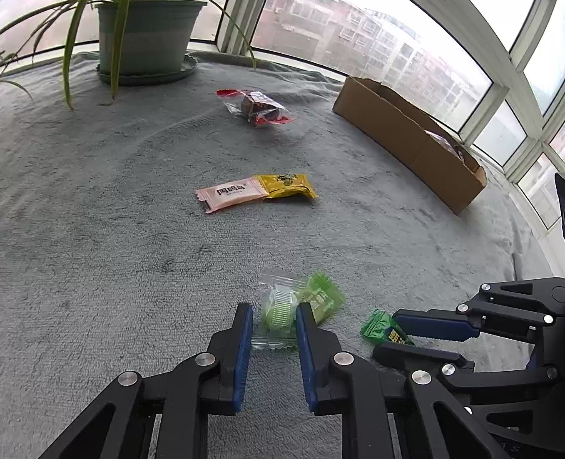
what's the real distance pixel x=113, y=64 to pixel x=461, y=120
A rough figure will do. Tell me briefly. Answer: Looks like 41 inches.
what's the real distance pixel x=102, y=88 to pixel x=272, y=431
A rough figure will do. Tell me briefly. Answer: Looks like 14 inches.
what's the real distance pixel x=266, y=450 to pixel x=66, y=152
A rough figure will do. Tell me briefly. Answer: Looks like 9 inches.
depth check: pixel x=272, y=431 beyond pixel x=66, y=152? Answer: no
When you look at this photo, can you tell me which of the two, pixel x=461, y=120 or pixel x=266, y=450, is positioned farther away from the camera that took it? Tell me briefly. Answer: Pixel x=461, y=120.
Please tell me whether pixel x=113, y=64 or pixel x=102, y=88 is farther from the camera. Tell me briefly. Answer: Pixel x=102, y=88 is the farther one.
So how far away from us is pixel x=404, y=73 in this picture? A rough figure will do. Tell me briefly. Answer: Somewhere near 21 inches.
